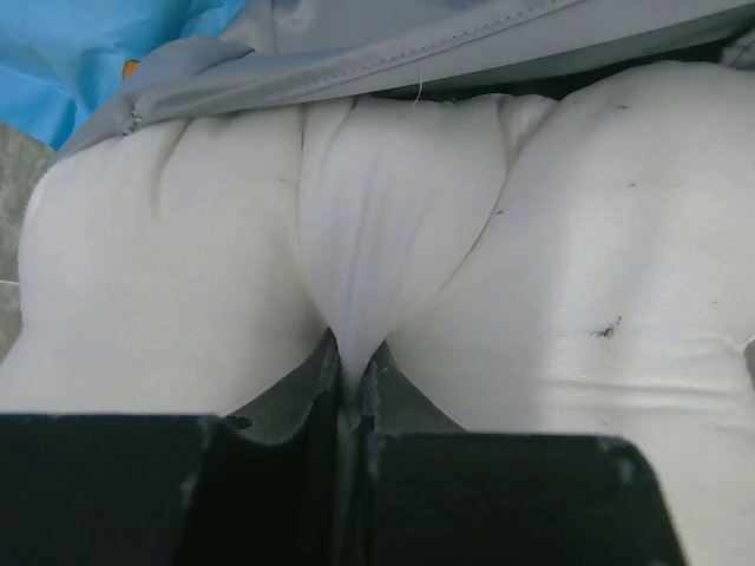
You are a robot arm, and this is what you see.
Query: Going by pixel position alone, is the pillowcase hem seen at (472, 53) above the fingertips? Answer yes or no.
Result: yes
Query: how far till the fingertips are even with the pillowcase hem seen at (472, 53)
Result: 7.1 centimetres
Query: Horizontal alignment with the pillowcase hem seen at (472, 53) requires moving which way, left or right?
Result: right
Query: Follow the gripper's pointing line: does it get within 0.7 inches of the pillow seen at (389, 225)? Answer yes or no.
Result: no
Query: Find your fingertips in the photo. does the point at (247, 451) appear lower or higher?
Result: lower
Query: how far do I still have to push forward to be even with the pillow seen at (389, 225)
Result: 2.1 centimetres
